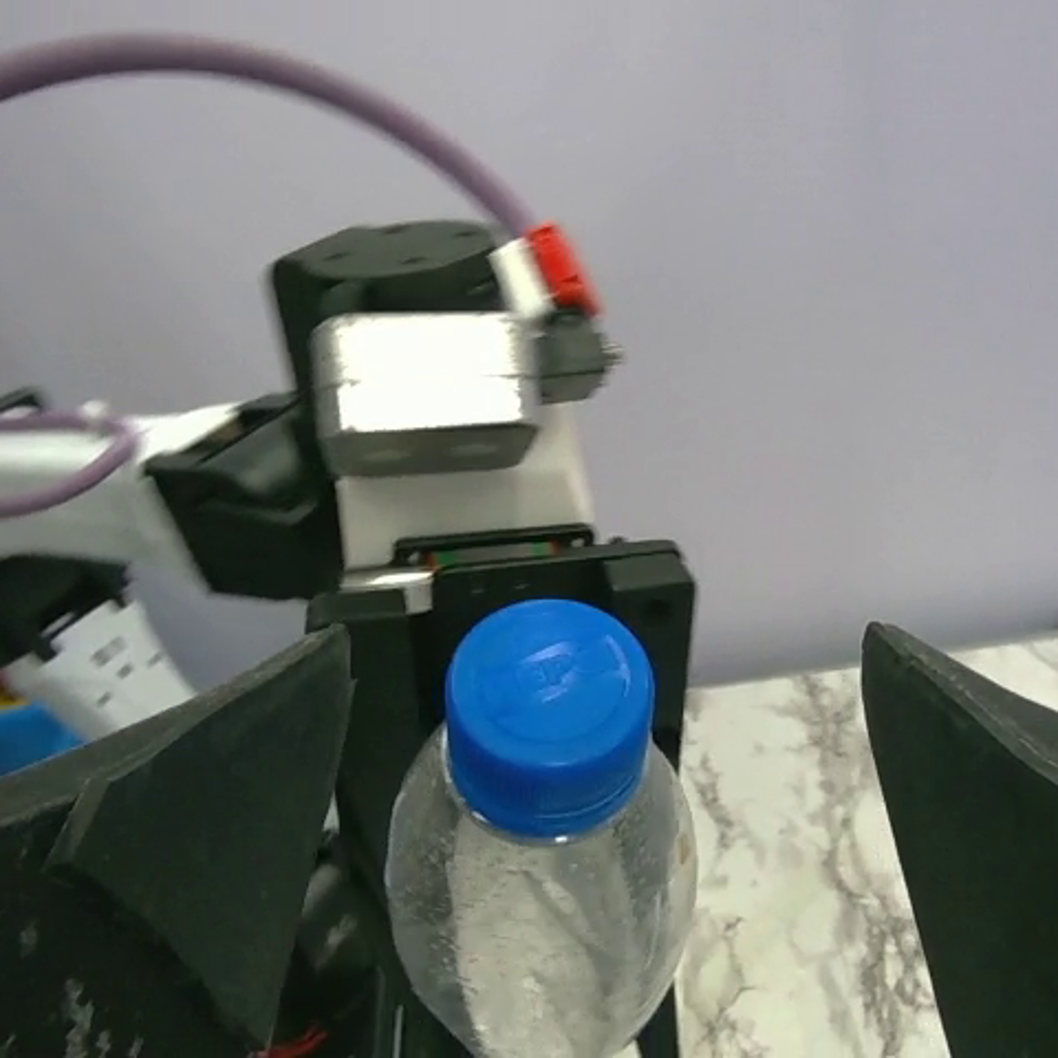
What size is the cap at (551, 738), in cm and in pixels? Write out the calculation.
Real size ≈ 3.4 cm
Edges: (551, 600), (551, 838)
Size in pixels = 838 - 600 = 238 px
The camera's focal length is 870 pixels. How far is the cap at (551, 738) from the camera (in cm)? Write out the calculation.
Distance = focal length · real size / size in pixels = 870 · 3.4 / 238 = 12.4 cm
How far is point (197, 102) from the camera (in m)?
0.56
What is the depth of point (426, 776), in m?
0.16
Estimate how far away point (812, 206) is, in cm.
65.6
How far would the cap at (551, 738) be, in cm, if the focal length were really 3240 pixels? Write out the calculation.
Distance = focal length · real size / size in pixels = 3240 · 3.4 / 238 = 46.3 cm
